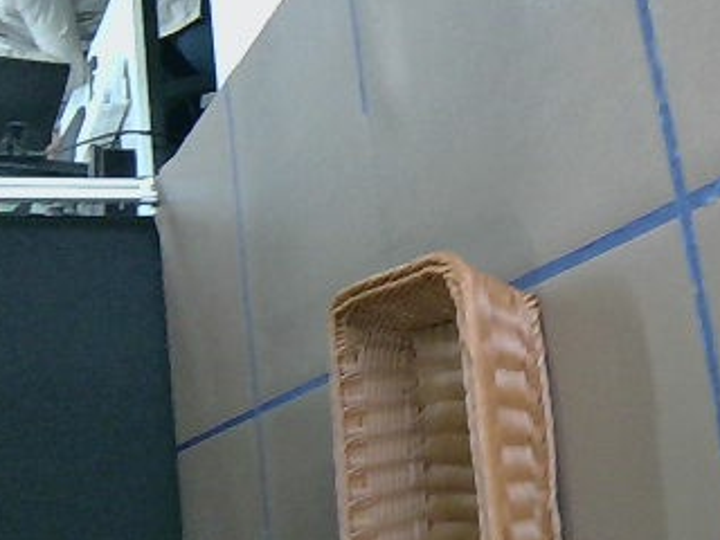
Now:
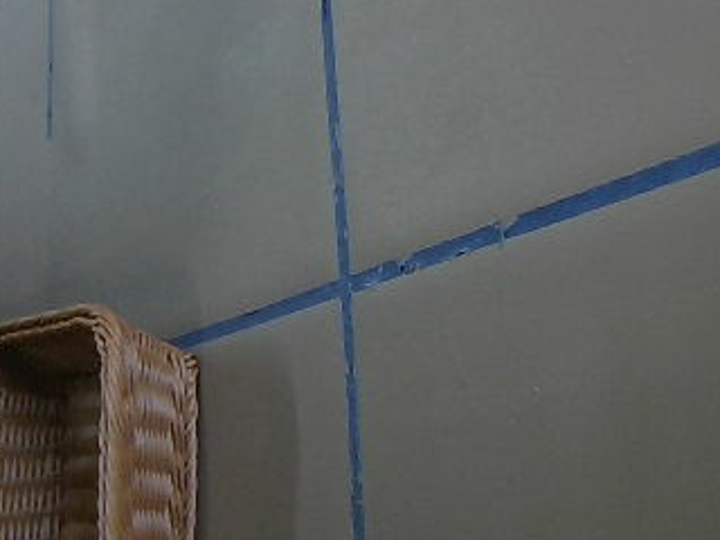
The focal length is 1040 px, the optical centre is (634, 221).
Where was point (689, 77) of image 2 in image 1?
out of view
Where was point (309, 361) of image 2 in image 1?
[653, 286]
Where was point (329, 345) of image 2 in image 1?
[672, 267]
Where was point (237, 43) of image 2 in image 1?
out of view
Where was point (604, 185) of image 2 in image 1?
out of view
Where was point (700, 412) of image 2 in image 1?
out of view
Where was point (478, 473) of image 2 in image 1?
out of view
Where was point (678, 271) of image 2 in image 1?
out of view
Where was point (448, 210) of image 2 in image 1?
out of view
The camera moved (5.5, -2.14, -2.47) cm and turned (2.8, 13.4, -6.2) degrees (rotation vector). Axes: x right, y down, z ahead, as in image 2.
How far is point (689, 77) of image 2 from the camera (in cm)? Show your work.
Match in image 1: out of view, so can't triangulate
Depth by eye ≈ 43.4 cm
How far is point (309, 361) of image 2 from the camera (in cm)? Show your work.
Match in image 1: (653, 286)
Lens distortion: small
Without the rotation = (653, 286) rotated by (-2.8, -13.4, 6.2) degrees = (396, 328)
Parallax in x = 396 − 309 = 87 px
Pixels from centre = 396 − 634 = -238 px
Depth = (focal length × move right − pixels from centre × move ahead) / parallax = (1040 × 5.5 − (-238) × (-2.47)) / 87 = (5720 − 587.86) / 87 = 5132.14 / 87 = 59.0 cm
